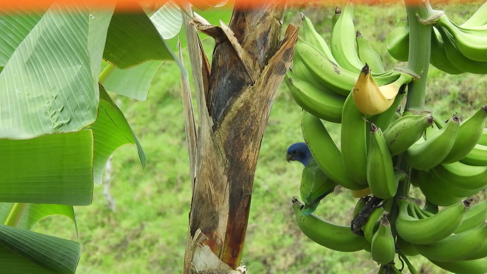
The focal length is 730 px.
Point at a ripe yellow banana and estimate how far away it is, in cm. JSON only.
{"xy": [375, 93], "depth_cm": 124.6}
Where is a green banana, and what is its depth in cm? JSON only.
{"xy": [334, 70], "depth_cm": 137.4}
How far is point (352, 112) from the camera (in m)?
1.295
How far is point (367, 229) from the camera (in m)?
1.361
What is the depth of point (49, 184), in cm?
135.6
